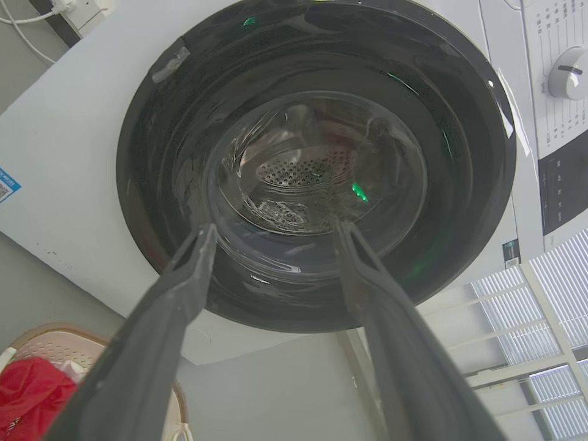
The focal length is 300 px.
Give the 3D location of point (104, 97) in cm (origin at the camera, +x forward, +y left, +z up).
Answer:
(33.8, 22.3, 14.6)

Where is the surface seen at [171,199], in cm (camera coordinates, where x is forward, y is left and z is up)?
(39.9, 16.5, 2.9)

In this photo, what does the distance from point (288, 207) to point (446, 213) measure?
0.23 m

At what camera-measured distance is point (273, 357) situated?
3.396 ft

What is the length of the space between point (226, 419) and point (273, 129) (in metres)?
0.73

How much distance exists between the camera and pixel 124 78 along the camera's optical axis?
1.067ft

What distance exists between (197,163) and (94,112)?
13.7 cm

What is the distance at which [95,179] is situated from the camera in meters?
0.40

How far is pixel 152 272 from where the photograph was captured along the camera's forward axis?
0.51m

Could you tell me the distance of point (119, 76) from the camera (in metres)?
0.32

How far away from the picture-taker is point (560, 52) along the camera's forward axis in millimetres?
351

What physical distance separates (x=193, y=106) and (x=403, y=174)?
287 mm

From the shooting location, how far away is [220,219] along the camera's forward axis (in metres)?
0.46

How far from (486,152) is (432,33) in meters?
0.16

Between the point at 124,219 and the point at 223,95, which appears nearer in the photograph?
the point at 223,95

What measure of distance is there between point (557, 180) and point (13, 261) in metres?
0.89

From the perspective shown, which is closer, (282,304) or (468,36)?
(468,36)

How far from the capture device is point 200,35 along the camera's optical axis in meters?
0.28

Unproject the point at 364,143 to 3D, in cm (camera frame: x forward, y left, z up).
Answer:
(41.6, -9.6, 10.7)

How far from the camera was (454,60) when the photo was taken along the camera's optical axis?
0.31 meters
